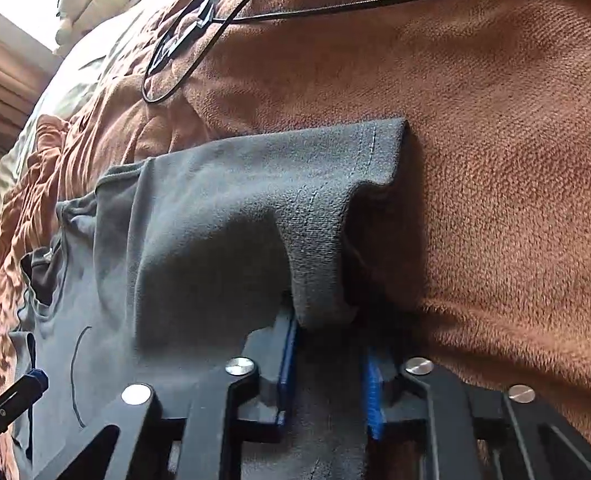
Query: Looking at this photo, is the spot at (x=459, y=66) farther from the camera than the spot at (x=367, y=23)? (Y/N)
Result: N
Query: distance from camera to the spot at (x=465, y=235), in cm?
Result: 9.6 cm
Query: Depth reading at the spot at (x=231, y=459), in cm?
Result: 5.6 cm
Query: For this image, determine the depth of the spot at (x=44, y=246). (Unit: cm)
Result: 37.2 cm
